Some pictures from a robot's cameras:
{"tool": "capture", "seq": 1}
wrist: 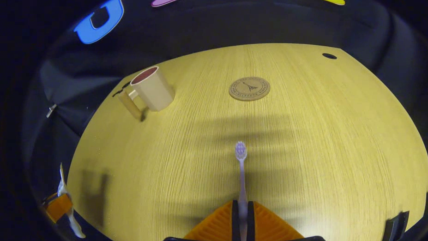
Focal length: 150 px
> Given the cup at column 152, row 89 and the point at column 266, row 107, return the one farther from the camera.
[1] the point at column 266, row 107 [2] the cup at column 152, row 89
[2]
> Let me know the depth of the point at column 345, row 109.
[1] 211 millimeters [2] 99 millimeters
[1]
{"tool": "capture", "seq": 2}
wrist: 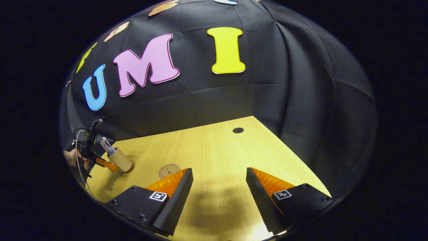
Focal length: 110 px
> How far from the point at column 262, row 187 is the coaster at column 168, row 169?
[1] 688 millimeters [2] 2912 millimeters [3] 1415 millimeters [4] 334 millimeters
[4]
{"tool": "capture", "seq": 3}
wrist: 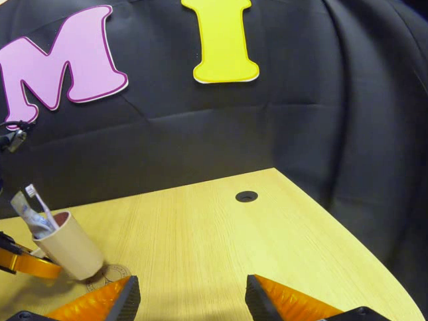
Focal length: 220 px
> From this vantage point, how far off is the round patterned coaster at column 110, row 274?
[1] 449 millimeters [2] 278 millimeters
[2]
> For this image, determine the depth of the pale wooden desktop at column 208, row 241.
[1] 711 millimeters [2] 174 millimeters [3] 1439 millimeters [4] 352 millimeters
[4]
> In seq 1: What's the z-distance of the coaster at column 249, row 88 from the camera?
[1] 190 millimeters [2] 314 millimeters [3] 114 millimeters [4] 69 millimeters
[2]
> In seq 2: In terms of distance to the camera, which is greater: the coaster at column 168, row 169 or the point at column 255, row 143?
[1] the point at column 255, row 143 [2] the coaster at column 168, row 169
[1]
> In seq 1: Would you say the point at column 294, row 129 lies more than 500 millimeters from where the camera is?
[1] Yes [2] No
[2]
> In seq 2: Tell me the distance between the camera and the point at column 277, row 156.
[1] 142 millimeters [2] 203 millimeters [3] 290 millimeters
[3]
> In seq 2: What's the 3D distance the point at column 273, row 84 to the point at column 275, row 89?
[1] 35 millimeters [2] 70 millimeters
[1]
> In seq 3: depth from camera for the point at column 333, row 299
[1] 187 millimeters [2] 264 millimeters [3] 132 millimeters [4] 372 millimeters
[1]
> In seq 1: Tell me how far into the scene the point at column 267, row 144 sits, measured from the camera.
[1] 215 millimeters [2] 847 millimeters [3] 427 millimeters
[1]
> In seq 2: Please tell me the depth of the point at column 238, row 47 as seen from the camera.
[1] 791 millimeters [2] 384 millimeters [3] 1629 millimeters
[2]
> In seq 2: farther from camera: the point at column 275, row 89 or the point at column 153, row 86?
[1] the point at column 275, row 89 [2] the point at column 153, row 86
[1]
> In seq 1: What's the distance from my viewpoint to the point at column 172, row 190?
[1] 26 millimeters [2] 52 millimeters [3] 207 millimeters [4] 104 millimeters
[3]
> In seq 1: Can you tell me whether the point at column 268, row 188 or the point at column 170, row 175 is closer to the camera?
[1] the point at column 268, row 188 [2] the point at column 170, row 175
[1]
